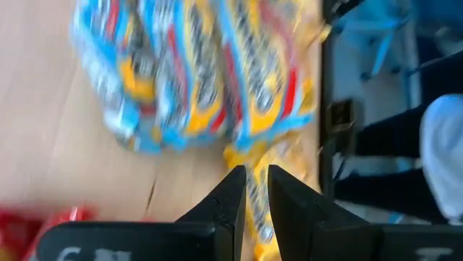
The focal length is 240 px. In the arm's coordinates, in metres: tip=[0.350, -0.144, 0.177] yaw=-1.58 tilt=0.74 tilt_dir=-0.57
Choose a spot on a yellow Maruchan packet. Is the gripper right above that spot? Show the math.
Yellow Maruchan packet: at (282, 153)
Where the gripper would land: (174, 187)
Offset right in the image ~ 0.122 m
Offset up in the image ~ 0.041 m
Image right, in the arm's axes = (cos(yaw), sin(yaw)) = (cos(-1.58), sin(-1.58)) = (-0.009, -1.000)
Image up, in the arm's axes = (-sin(yaw), cos(yaw)) = (1.000, -0.009)
Move = offset right * image right + offset up * image up = 0.122 * (-0.009, -1.000) + 0.041 * (1.000, -0.009) = (0.040, -0.122) m
Target = tip + move = (0.350, -0.144) + (0.040, -0.122) = (0.390, -0.266) m
Length of the move = sqrt(0.040**2 + (-0.122)**2) = 0.128 m
Lined up (within 0.02 m)? 0.128 >= 0.02, so no
